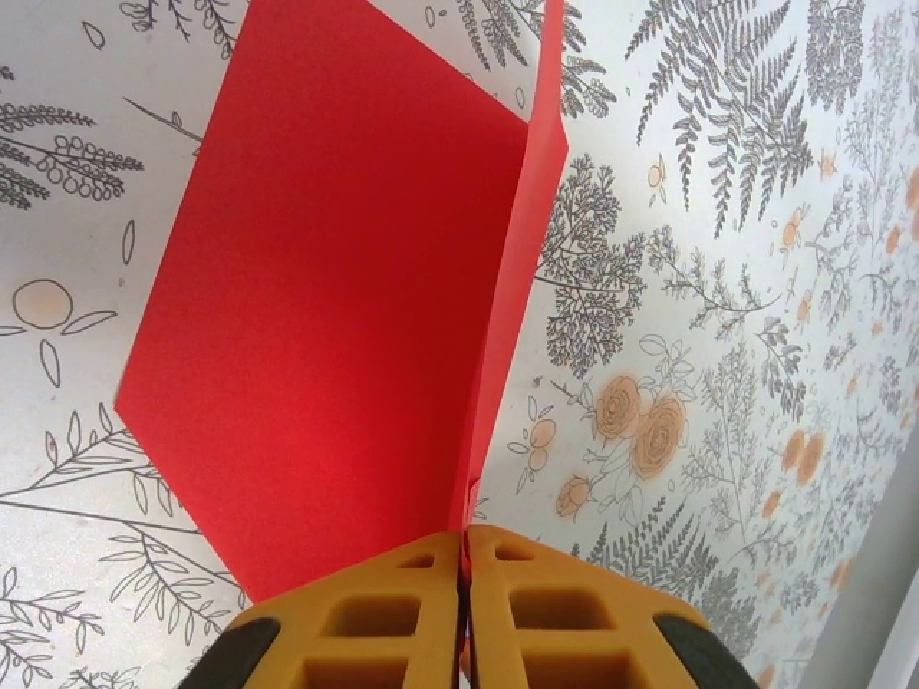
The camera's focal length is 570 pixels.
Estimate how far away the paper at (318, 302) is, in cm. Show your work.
Real size ~ 8.3 cm
Opposite edges: (158, 274), (487, 332)
Size in pixels = sqrt((487 - 158)**2 + (332 - 274)**2) = 334 px
Distance = focal length * real size / size in pixels = 570 * 8.3 / 334 = 14.2 cm
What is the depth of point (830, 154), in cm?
29.1
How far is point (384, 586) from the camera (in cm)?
7.1
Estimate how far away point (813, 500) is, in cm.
42.5
